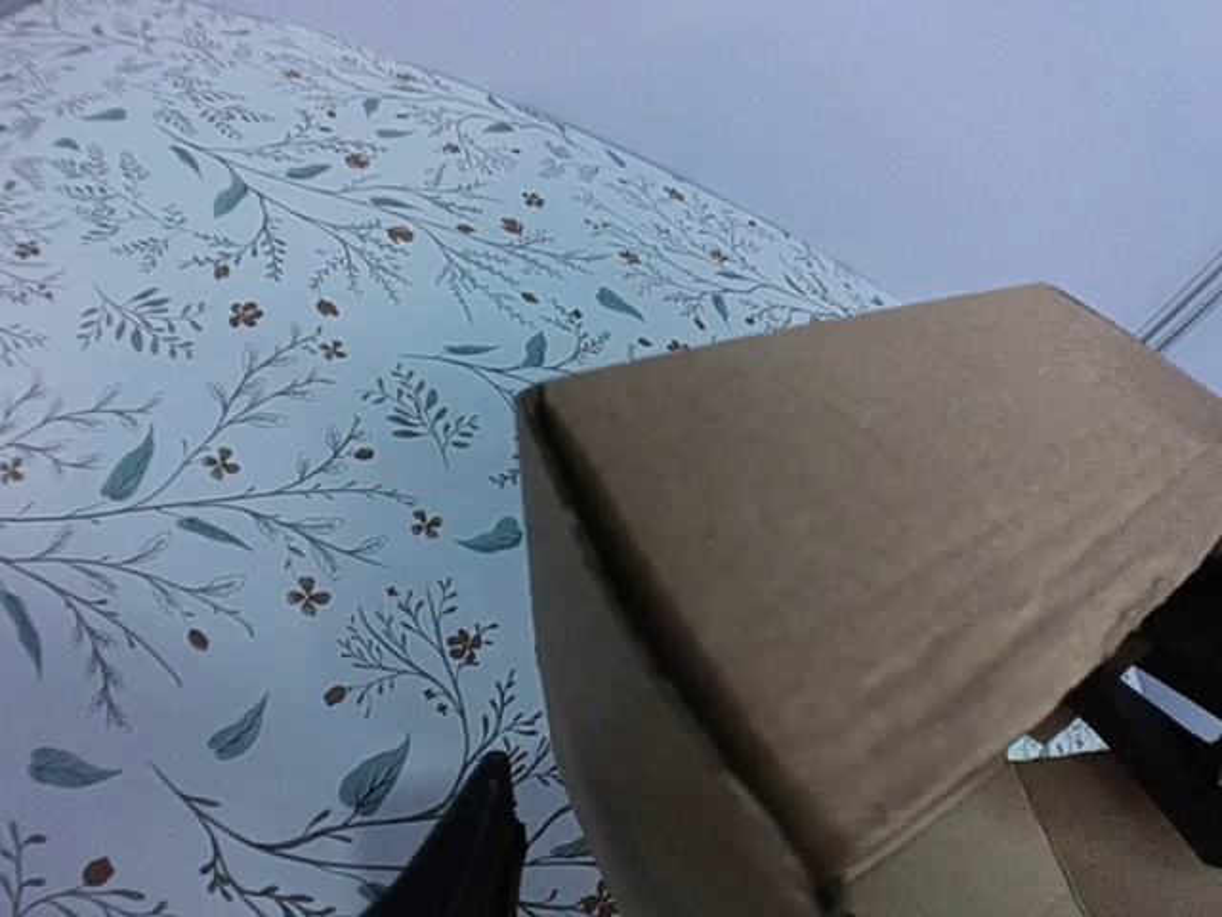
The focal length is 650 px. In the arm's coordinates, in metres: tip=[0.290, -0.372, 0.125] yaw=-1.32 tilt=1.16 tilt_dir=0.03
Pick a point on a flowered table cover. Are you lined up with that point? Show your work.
Flowered table cover: at (294, 256)
Going straight down, the gripper lands at: (434, 831)
Gap right in the picture ≈ -0.112 m
Gap up in the picture ≈ 0.238 m
Picture right, in the arm's axes = (cos(yaw), sin(yaw)) = (cos(-1.32), sin(-1.32)) = (0.248, -0.969)
Picture up, in the arm's axes = (-sin(yaw), cos(yaw)) = (0.969, 0.248)
Move = gap right × picture right + gap up × picture up = -0.112 × (0.248, -0.969) + 0.238 × (0.969, 0.248) = (0.203, 0.168) m
Target = tip + move = (0.290, -0.372) + (0.203, 0.168) = (0.493, -0.204) m
Distance to move = √(0.203² + 0.168²) = 0.264 m
Lined up (within 0.02 m)? 0.264 ≥ 0.02, so no
